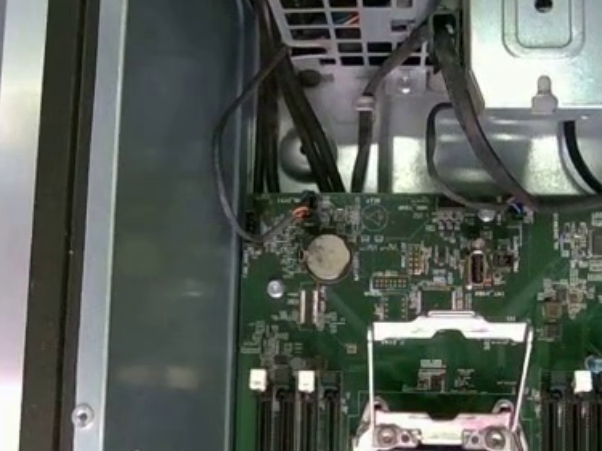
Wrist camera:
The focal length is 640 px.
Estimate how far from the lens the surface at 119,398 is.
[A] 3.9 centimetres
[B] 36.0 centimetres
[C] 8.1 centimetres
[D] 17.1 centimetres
D
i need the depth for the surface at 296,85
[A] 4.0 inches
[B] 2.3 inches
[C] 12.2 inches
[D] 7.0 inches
C
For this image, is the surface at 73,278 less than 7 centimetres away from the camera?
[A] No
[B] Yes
A
